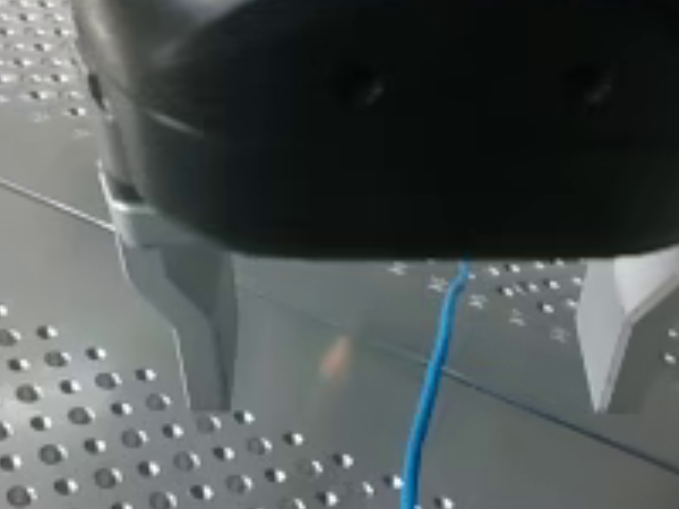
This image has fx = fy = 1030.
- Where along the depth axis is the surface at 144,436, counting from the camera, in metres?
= 0.358
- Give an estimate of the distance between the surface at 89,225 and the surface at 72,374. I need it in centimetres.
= 8.8
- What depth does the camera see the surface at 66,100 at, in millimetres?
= 505
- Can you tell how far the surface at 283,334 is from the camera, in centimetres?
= 41.8
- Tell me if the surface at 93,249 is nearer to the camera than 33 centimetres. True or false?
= False
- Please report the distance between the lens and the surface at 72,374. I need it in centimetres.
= 37.0
